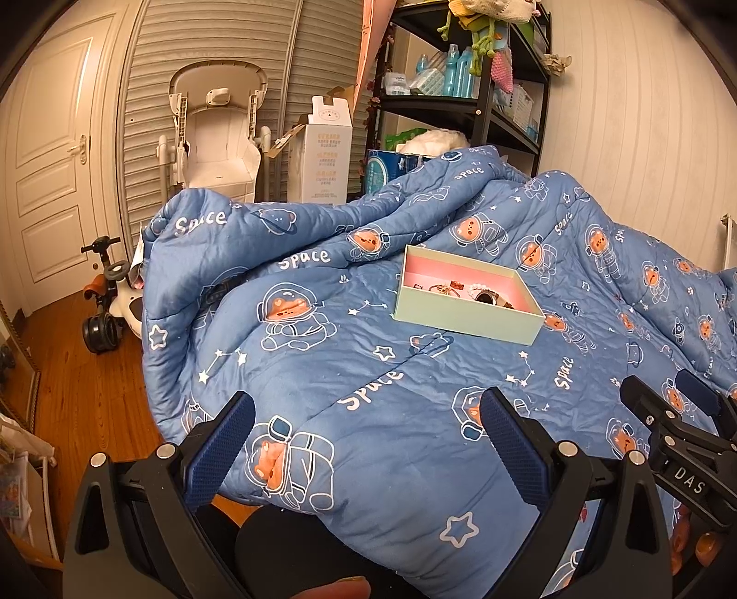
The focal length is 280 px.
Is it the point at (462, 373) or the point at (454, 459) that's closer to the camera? point at (454, 459)
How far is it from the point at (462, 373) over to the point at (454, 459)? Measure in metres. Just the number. 0.113
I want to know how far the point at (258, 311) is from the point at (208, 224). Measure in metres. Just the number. 0.127
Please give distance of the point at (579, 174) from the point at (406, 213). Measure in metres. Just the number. 1.279
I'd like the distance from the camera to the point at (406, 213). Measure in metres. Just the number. 0.480
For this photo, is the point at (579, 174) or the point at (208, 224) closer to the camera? point at (208, 224)
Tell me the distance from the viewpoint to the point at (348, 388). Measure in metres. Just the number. 0.242
